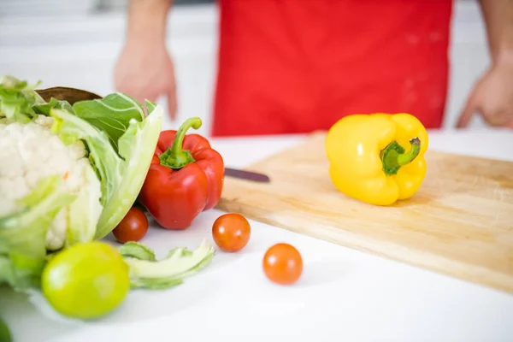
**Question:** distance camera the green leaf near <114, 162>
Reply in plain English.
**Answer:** The z-distance from the camera to the green leaf near <114, 162> is 61.2 centimetres.

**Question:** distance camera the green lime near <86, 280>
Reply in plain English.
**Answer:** The z-distance from the camera to the green lime near <86, 280> is 52.5 centimetres.

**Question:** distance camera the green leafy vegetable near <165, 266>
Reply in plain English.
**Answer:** The z-distance from the camera to the green leafy vegetable near <165, 266> is 59.5 centimetres.

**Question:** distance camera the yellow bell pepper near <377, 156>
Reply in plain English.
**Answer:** The z-distance from the camera to the yellow bell pepper near <377, 156> is 72.8 centimetres.

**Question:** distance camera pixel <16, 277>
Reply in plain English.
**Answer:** The z-distance from the camera to pixel <16, 277> is 54.9 centimetres.

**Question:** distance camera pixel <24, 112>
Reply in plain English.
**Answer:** The z-distance from the camera to pixel <24, 112> is 61.2 centimetres.

